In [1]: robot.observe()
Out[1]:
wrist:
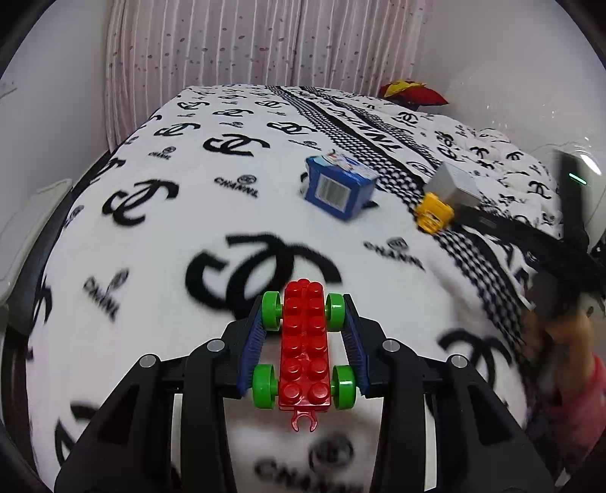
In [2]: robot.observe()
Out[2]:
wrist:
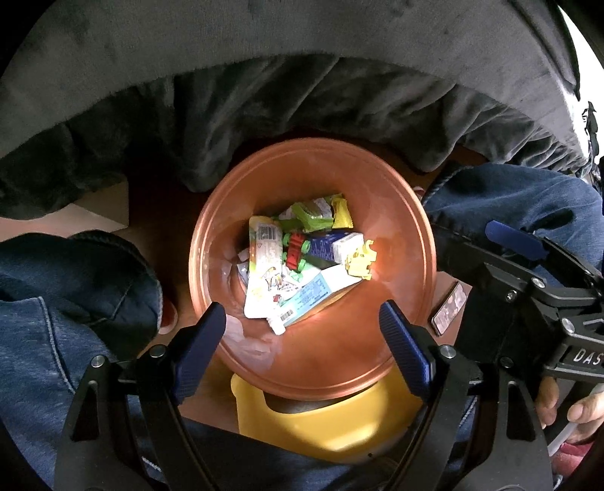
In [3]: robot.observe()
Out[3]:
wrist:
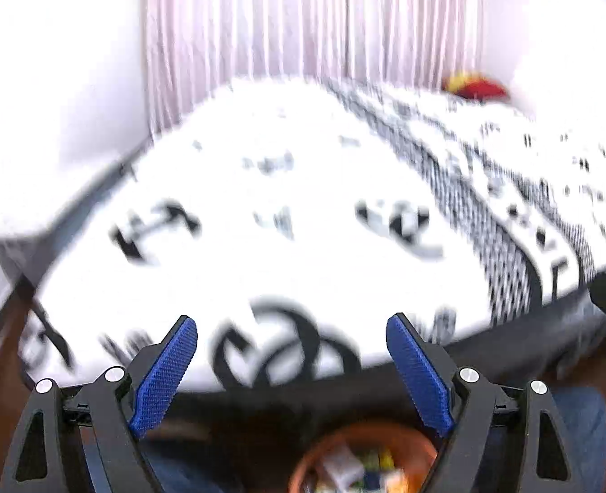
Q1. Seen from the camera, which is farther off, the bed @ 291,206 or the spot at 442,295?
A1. My answer is the bed @ 291,206.

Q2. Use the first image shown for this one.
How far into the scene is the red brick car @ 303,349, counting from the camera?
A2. About 9.0 centimeters from the camera.

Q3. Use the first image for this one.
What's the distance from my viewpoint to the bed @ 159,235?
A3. The bed @ 159,235 sits about 18.9 centimeters away.

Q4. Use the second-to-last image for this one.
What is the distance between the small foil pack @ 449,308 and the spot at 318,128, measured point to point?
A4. I get 56.7 centimeters.

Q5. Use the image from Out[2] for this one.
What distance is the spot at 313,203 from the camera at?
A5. About 29.9 centimeters.

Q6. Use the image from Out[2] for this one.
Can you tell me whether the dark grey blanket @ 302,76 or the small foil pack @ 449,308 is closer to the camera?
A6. The dark grey blanket, it seems.

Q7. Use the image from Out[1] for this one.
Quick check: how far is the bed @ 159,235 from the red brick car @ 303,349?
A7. Approximately 17.7 centimeters.

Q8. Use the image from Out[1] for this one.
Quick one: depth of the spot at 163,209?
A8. It's 21.6 centimeters away.

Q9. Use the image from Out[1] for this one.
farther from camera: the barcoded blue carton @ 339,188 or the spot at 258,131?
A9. The spot at 258,131 is further away.

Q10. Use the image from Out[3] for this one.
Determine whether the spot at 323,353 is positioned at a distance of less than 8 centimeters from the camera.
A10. No

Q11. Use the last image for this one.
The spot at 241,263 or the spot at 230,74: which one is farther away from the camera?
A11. The spot at 230,74 is farther.

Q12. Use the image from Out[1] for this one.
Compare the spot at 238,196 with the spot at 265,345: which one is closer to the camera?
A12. the spot at 265,345

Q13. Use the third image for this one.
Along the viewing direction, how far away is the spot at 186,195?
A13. It's roughly 30.5 centimeters from the lens.

